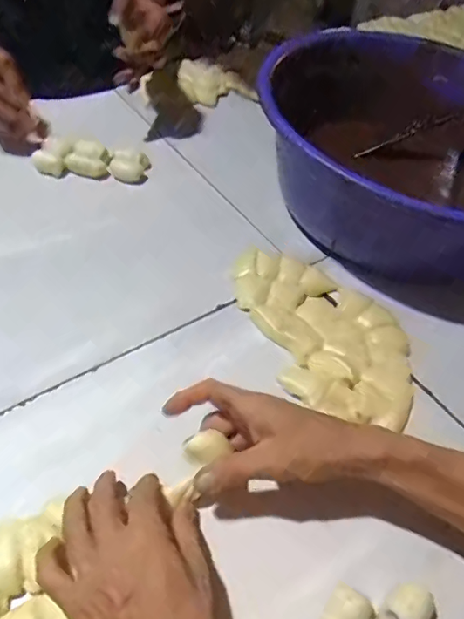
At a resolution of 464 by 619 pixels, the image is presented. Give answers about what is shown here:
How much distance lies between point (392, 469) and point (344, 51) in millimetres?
502

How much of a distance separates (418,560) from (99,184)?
0.568m

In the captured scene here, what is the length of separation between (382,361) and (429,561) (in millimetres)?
190

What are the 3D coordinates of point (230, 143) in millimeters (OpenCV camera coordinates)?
(-2, -275, 813)

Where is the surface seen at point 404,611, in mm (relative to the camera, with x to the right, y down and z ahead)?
(122, 215, 349)

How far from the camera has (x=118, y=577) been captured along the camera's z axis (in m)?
0.302

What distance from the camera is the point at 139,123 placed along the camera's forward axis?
2.516ft

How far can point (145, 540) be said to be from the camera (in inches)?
12.36

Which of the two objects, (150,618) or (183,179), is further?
(183,179)

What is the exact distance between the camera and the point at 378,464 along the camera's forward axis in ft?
1.151

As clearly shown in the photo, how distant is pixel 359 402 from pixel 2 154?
1.896 ft

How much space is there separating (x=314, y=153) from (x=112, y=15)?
396mm

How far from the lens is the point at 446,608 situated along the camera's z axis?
0.374 meters

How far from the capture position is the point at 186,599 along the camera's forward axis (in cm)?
29.9

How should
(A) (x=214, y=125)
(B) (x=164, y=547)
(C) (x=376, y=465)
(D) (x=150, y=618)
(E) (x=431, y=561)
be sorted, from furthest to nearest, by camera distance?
(A) (x=214, y=125) > (E) (x=431, y=561) > (C) (x=376, y=465) > (B) (x=164, y=547) > (D) (x=150, y=618)

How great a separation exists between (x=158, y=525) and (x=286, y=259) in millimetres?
353

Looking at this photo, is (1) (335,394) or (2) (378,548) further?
(1) (335,394)

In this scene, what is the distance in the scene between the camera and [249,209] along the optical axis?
31.77 inches

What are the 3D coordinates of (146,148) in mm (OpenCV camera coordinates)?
(-124, -233, 710)

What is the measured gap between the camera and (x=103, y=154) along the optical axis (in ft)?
2.190

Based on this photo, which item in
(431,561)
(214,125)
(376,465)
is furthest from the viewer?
(214,125)

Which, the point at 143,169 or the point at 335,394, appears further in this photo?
the point at 143,169

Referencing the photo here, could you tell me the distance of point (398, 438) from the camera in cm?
36.8
